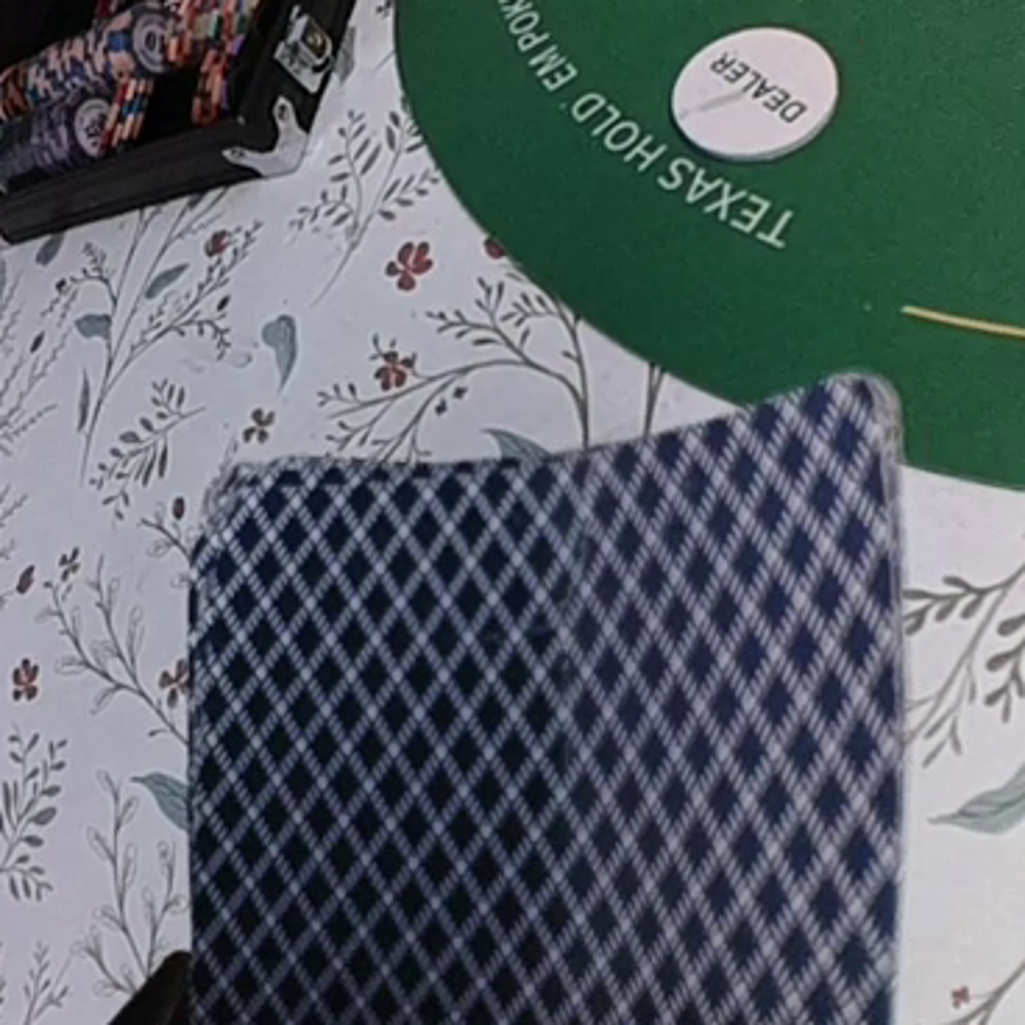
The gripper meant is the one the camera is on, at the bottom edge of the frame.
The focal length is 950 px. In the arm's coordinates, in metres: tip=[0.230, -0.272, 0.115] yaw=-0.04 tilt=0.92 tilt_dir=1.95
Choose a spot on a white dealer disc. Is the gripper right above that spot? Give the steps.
White dealer disc: at (756, 96)
Spot straight below the gripper: (452, 997)
Offset right in the picture ≈ 0.041 m
Offset up in the picture ≈ 0.207 m
Picture right, in the arm's axes = (cos(yaw), sin(yaw)) = (cos(-0.04), sin(-0.04)) = (0.999, -0.040)
Picture up, in the arm's axes = (-sin(yaw), cos(yaw)) = (0.040, 0.999)
Move = offset right · picture right + offset up · picture up = 0.041 · (0.999, -0.040) + 0.207 · (0.040, 0.999) = (0.049, 0.205) m
New position = tip + move = (0.230, -0.272) + (0.049, 0.205) = (0.279, -0.067) m
Length of the move = √(0.049² + 0.205²) = 0.211 m
Lined up (within 0.02 m)? 0.211 ≥ 0.02, so no
